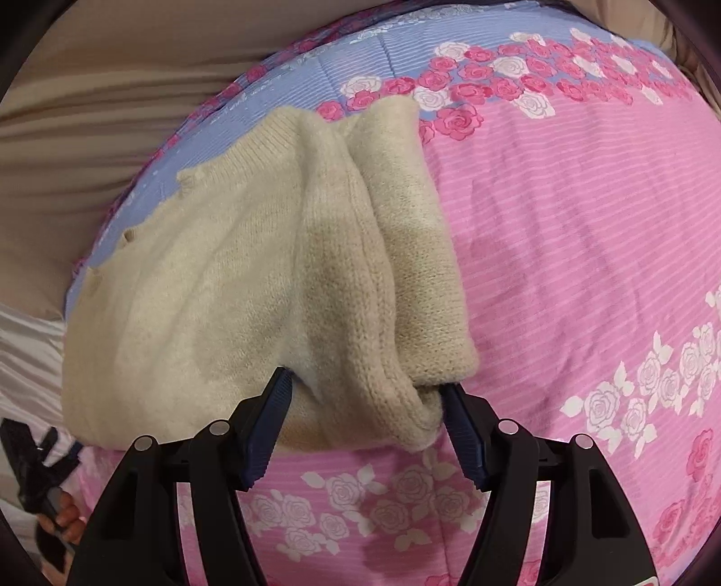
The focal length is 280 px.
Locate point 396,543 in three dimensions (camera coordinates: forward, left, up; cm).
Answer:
(11.2, -2.0, -13.3)

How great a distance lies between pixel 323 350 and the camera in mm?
101

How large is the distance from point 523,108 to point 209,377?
10.73 inches

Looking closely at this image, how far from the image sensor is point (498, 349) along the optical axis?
11.9 centimetres

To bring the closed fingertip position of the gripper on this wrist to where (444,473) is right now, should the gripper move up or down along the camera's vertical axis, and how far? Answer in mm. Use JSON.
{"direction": "down", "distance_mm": 46}

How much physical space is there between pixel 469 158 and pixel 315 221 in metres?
0.111

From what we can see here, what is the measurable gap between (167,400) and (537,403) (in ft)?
0.683

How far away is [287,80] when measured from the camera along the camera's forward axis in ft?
0.793

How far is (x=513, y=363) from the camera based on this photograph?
115mm

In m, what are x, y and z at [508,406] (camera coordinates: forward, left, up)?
(0.110, -0.068, -0.047)

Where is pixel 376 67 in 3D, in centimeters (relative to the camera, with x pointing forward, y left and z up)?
(19.8, -1.4, 22.8)

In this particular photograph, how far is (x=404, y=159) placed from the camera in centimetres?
12.0

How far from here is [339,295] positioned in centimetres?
9.7

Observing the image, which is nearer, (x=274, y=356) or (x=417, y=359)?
(x=417, y=359)

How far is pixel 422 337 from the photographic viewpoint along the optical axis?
0.097 metres

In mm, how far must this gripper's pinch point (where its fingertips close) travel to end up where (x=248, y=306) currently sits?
67

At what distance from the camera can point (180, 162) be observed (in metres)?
0.290

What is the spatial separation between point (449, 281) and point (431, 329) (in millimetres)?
19

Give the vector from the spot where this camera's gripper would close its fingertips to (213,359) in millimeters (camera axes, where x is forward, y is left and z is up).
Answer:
(4, 80, 7)

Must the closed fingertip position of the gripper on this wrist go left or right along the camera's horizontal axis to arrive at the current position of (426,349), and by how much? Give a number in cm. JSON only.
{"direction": "right", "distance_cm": 2.2}

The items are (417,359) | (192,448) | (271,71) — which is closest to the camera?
(192,448)

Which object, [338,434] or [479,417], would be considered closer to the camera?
[479,417]

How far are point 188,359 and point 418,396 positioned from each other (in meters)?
0.129

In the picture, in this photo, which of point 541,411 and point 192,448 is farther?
point 541,411

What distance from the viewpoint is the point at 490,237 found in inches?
5.23

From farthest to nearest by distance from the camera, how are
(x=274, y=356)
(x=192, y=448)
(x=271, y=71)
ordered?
1. (x=271, y=71)
2. (x=274, y=356)
3. (x=192, y=448)

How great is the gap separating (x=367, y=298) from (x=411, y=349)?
24mm
